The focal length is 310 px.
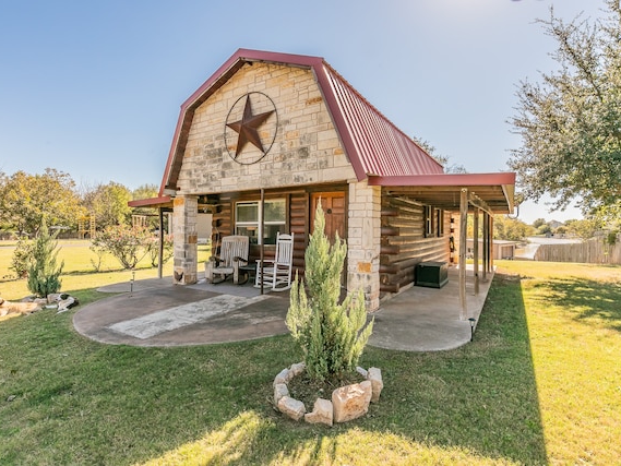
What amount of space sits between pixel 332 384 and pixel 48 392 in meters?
2.92

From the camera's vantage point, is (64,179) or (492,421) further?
(64,179)

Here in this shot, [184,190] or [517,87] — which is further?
[517,87]

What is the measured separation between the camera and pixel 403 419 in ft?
8.77

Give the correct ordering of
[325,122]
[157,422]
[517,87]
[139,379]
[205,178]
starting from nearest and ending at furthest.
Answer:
[157,422]
[139,379]
[325,122]
[205,178]
[517,87]

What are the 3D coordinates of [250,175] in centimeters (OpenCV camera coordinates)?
(-145, -138, 724)

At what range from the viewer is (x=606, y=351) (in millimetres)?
4416

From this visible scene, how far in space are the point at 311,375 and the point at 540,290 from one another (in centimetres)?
876

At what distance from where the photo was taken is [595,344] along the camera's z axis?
4.71 meters

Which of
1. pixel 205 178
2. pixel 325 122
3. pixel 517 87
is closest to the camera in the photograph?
pixel 325 122

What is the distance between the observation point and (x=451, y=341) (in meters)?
4.52

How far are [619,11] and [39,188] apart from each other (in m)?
43.1

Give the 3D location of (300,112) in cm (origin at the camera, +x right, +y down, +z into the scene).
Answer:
(-22, -252, 639)

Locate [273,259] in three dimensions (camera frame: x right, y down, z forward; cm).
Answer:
(-109, 74, 878)

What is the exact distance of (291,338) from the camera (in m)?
4.45

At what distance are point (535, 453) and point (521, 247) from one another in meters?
31.7

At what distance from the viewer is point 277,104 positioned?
673cm

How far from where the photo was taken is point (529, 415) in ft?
9.18

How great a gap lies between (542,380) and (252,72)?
763cm

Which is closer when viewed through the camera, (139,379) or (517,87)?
(139,379)

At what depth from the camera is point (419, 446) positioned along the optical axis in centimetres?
234

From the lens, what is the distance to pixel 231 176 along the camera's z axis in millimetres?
7564

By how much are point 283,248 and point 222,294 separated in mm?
1979
